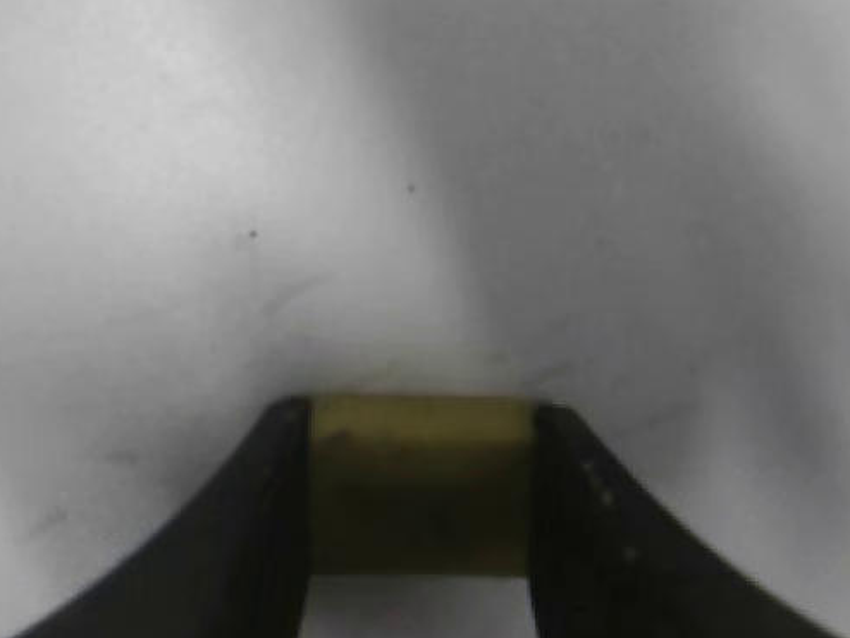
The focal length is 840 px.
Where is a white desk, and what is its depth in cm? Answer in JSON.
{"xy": [195, 116], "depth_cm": 11.2}
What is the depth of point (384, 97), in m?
0.112
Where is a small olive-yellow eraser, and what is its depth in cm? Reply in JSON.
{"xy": [418, 487], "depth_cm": 11.3}
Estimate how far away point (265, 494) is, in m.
0.091
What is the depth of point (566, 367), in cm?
12.3
